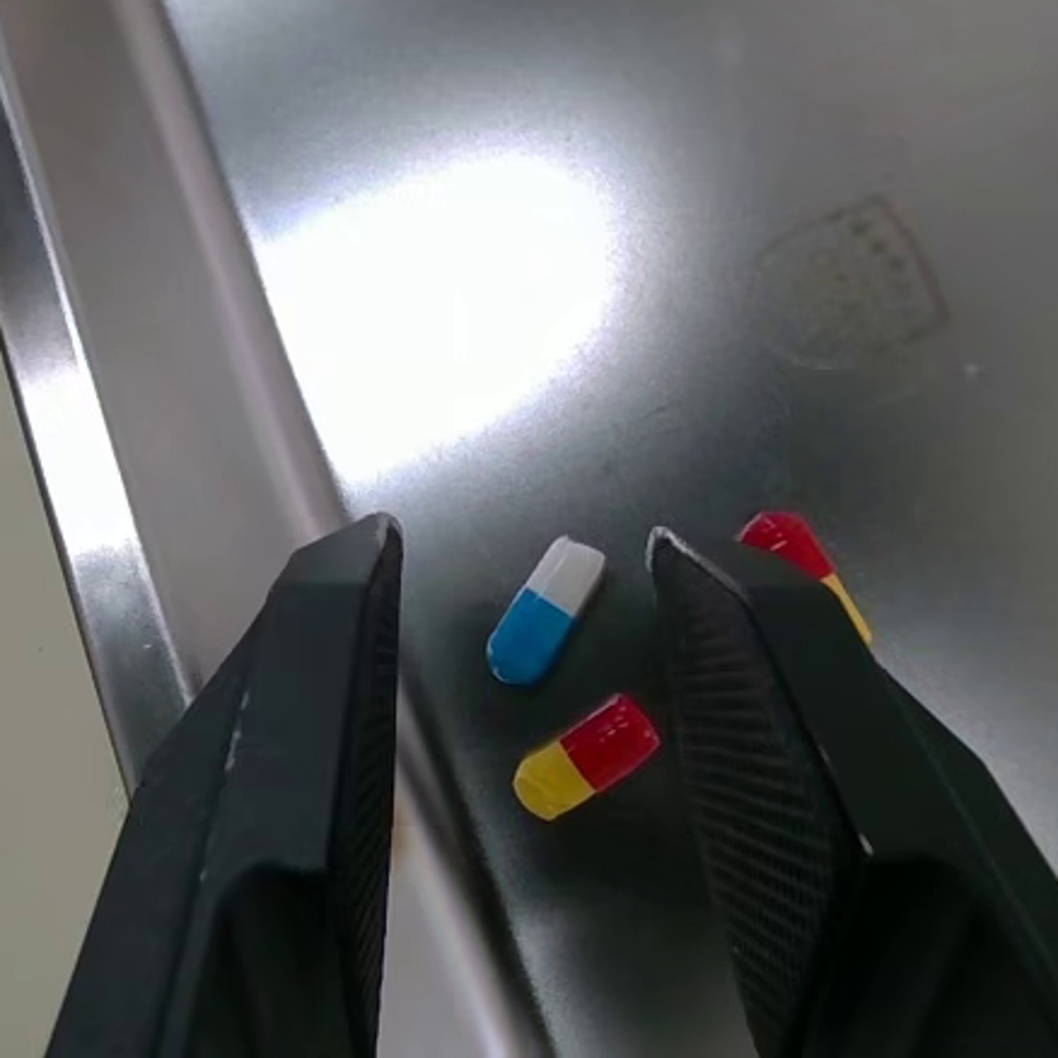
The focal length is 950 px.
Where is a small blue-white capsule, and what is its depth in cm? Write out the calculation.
Pixel: (547, 605)
Edges: (503, 679), (584, 547)
Apparent size = √((584 − 503)² + (679 − 547)²) = 155 px
Real size ≈ 2.0 cm
Distance = focal length × real size / apparent size = 950 × 2.0 / 155 = 12.3 cm
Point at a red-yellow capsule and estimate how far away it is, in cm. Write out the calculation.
Pixel: (607, 745)
Edges: (522, 804), (647, 717)
Apparent size = √((647 − 522)² + (804 − 717)²) = 152 px
Real size ≈ 1.9 cm
Distance = focal length × real size / apparent size = 950 × 1.9 / 152 = 11.9 cm
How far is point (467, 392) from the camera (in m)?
0.129
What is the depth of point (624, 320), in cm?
12.8
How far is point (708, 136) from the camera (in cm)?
13.1
